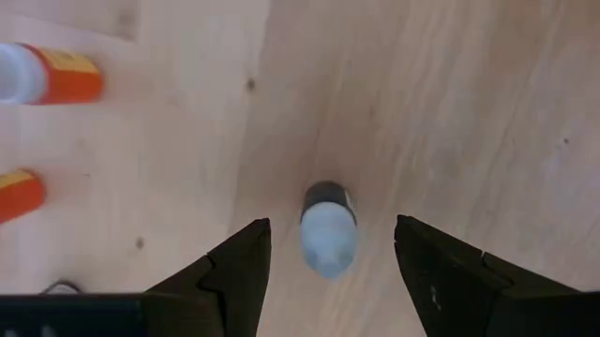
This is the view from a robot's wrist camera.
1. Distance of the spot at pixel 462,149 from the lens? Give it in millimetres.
~117 mm.
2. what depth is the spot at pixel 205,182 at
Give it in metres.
~0.130 m.
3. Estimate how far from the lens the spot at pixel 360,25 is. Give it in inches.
~4.3 in.
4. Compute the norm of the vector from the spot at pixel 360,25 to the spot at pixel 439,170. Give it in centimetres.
~6.3 cm.
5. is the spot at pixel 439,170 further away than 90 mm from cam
Yes.
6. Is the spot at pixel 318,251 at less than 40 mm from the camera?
No.
